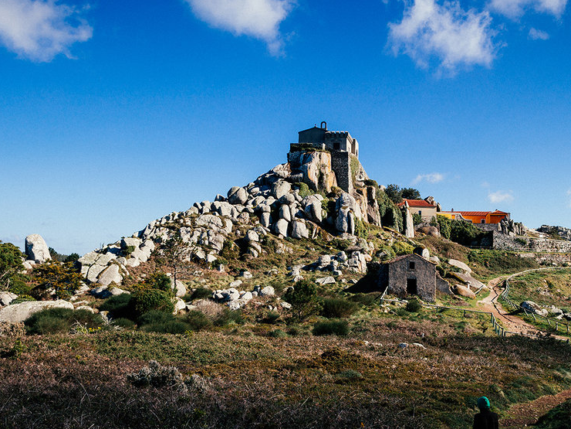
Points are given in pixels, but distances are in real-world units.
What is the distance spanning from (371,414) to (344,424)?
1555 millimetres

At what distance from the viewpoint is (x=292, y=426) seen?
35.3ft

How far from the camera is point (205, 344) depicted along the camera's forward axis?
24430 millimetres

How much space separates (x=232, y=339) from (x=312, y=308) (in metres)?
16.7

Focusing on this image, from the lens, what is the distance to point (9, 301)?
42241 millimetres

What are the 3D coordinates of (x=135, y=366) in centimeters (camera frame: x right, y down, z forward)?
(-667, 684, 1801)

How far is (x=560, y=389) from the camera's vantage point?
20461 mm

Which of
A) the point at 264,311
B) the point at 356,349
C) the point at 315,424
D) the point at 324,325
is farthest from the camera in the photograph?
the point at 264,311

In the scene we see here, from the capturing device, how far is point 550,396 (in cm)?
1913

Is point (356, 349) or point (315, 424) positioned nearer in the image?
point (315, 424)

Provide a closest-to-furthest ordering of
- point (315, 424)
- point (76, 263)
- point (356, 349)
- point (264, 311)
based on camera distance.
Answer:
point (315, 424) < point (356, 349) < point (264, 311) < point (76, 263)

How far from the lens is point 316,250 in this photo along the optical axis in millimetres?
72276

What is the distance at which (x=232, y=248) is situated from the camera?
228 ft

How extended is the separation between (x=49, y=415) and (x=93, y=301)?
40.7 meters

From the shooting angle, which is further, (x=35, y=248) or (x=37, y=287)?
(x=35, y=248)

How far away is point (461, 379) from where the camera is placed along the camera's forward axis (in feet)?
64.0

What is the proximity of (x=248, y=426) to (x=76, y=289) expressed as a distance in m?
48.7

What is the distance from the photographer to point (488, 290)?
201ft

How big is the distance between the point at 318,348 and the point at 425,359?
712 centimetres

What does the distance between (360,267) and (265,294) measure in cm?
1979

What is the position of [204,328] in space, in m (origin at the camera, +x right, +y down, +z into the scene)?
(-6.89, 9.98, 34.37)

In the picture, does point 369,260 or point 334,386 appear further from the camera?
point 369,260

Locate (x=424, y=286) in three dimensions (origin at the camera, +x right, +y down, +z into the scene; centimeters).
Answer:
(1897, 985, 5152)
